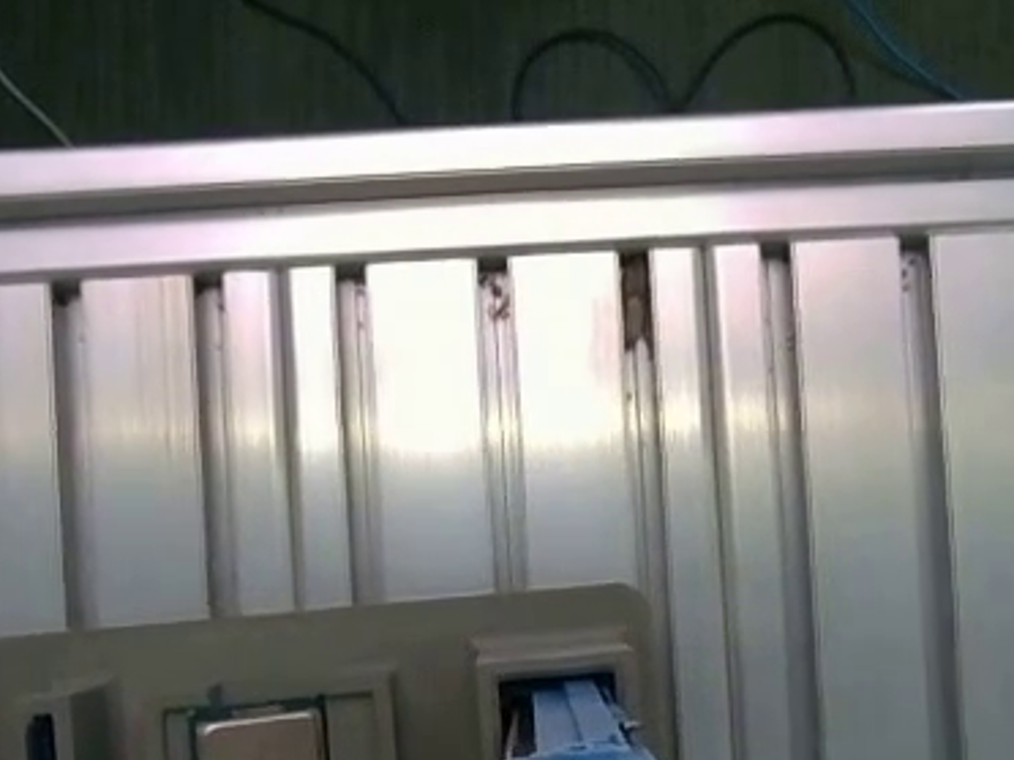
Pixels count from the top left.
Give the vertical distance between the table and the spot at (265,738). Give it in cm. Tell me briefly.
It's 1.9 centimetres up.
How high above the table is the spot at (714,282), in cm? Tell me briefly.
It's 0.0 centimetres up.
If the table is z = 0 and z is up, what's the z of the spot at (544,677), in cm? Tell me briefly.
It's 4.1 centimetres up.
